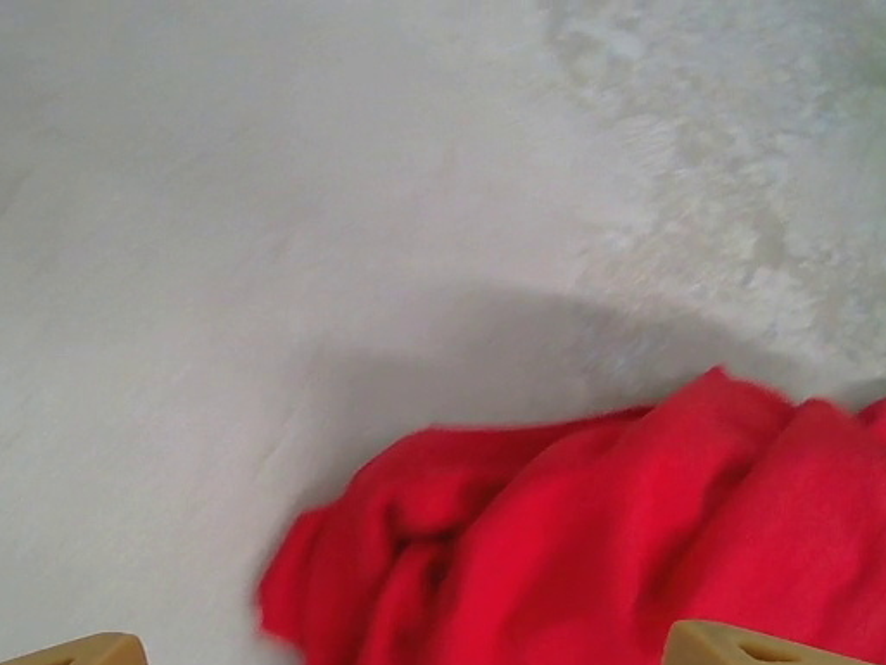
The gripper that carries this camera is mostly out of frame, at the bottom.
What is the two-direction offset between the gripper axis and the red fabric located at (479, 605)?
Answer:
right by 0.022 metres / down by 0.055 metres
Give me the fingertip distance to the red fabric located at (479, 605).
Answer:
0.092 metres
